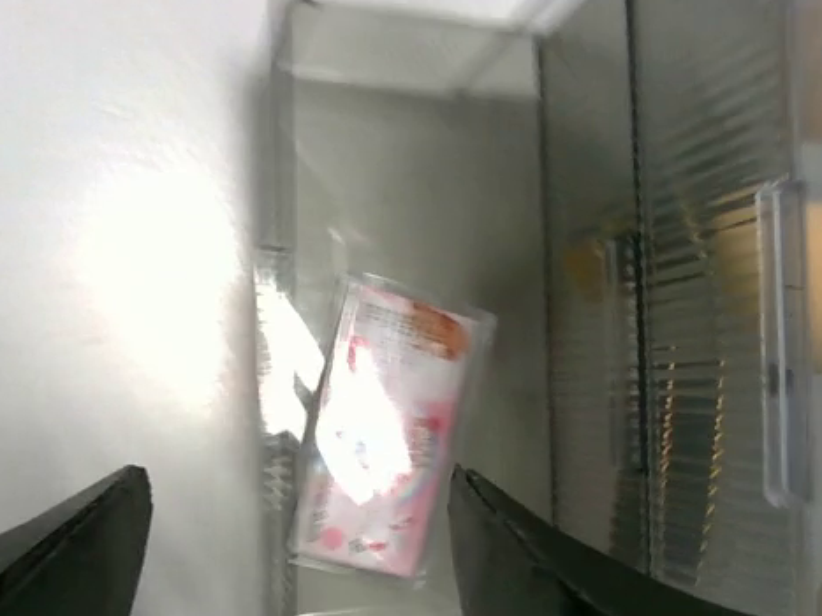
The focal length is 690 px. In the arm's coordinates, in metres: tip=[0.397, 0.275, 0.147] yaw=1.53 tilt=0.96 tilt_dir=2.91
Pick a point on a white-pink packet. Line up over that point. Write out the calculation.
White-pink packet: at (403, 361)
Spot straight below the gripper: (225, 463)
Offset right in the image ~ 0.065 m
Offset up in the image ~ 0.040 m
Image right, in the arm's axes = (cos(yaw), sin(yaw)) = (cos(1.53), sin(1.53)) = (0.041, 0.999)
Image up, in the arm's axes = (-sin(yaw), cos(yaw)) = (-0.999, 0.041)
Move = offset right * image right + offset up * image up = 0.065 * (0.041, 0.999) + 0.040 * (-0.999, 0.041) = (-0.037, 0.067) m
Target = tip + move = (0.397, 0.275) + (-0.037, 0.067) = (0.360, 0.342) m
Distance to move = sqrt((-0.037)**2 + 0.067**2) = 0.077 m
Lined up before the move (within 0.02 m)? 0.077 >= 0.02, so no
